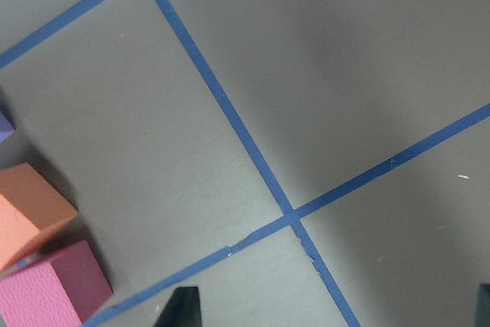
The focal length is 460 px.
In camera terms, does the TCP go up or down to point at the pinkish-red block located at (46,299)?
down
What is the depth value of the pinkish-red block located at (46,299)? I need it in centimetres. A rough figure will do. Write numbers in words.
thirty-seven centimetres
Depth reading at the orange block located at (25,212)? I need it in centimetres. A rough figure will do. Write numbers in words.
thirty-six centimetres
Would you need to slide right to line up with the orange block located at (25,212)? True or false?
false
